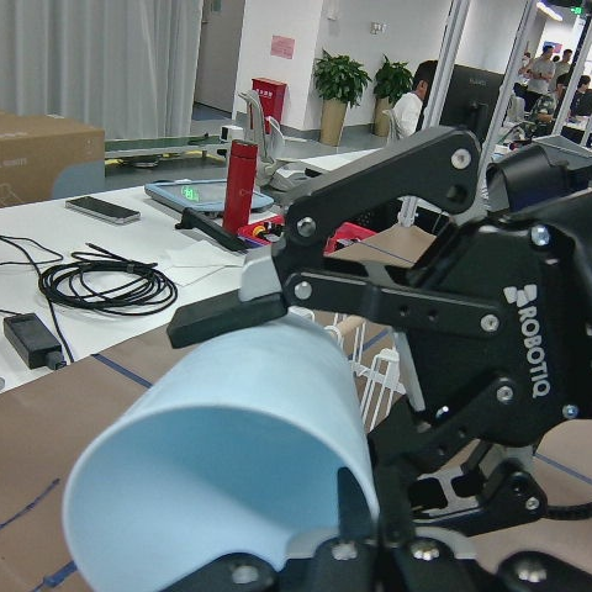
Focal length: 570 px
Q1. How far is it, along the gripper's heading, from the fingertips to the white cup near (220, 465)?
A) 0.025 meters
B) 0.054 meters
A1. A)

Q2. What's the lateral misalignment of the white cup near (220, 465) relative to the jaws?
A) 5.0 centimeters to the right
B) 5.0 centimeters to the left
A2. B)

